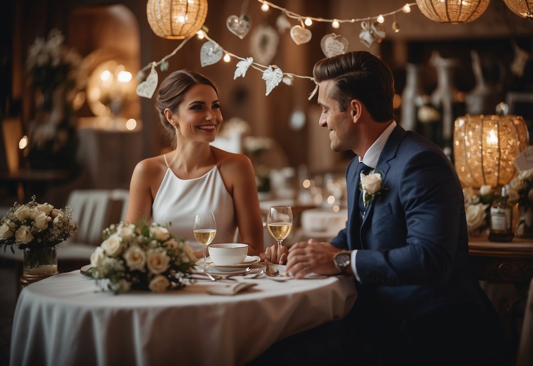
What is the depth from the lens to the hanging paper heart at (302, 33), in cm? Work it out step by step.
Edges: (290, 35), (311, 35)
Real size across the view ≈ 11.6 cm
Size in pixels = 311 − 290 = 21 px
Focal length ≈ 520 px
Distance from the camera = focal length × real size ÷ size in pixels = 520 × 11.6 ÷ 21 = 287.2 cm
